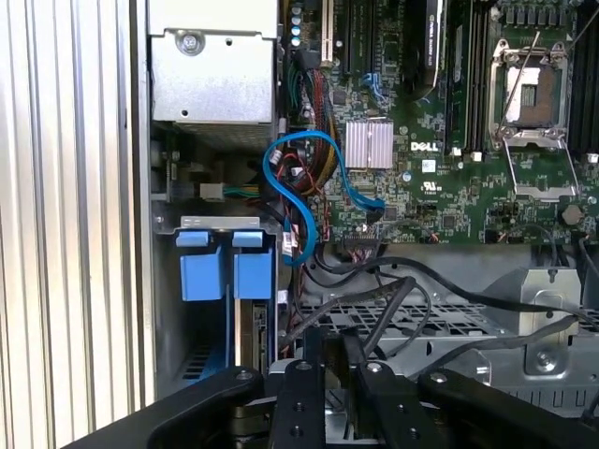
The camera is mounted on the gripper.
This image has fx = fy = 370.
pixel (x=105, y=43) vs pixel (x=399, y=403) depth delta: 25 cm
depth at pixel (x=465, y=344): 26 cm
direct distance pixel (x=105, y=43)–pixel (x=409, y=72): 28 cm
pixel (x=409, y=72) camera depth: 31 cm
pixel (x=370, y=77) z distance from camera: 32 cm
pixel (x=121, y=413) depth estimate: 37 cm
